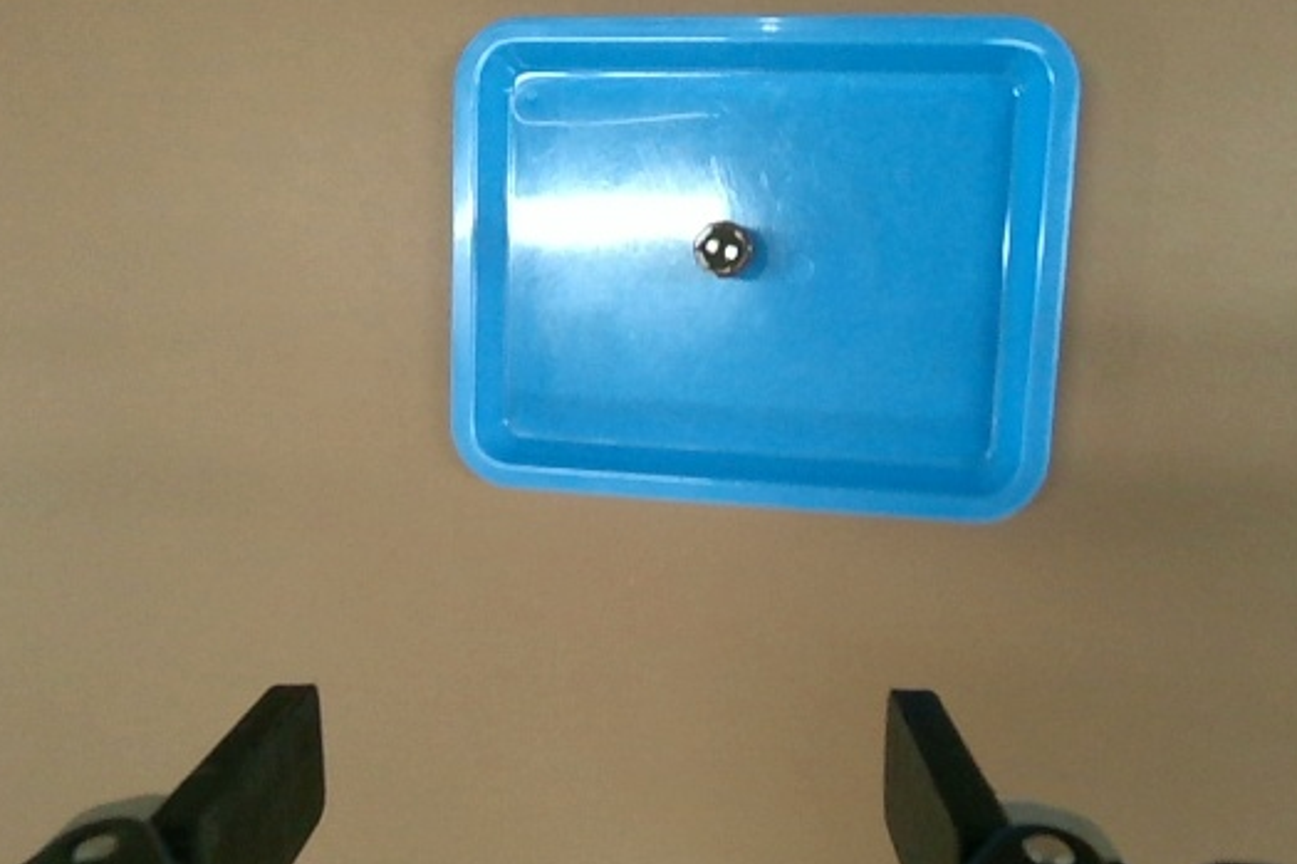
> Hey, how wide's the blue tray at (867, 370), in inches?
13.1 in
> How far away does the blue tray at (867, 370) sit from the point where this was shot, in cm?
54.6 cm
